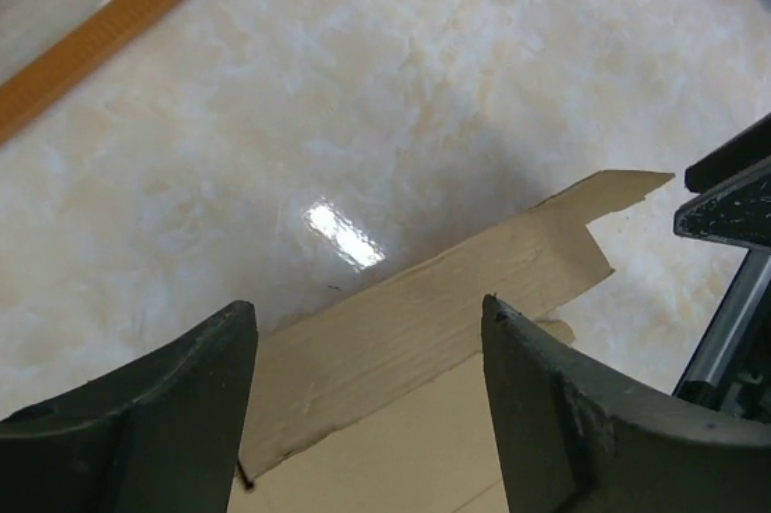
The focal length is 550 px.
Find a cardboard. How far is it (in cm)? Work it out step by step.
Position in the image: (345, 361)
Edge pixels: (424, 263), (473, 352)
Span in pixels = sqrt((473 - 424)^2 + (352 - 263)^2) = 102 px
True span ≈ 4.6 cm
Distance = focal length * true span / span in pixels = 550 * 4.6 / 102 = 24.8 cm
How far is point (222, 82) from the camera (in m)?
0.329
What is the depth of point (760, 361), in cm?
41.2
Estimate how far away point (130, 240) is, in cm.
30.2
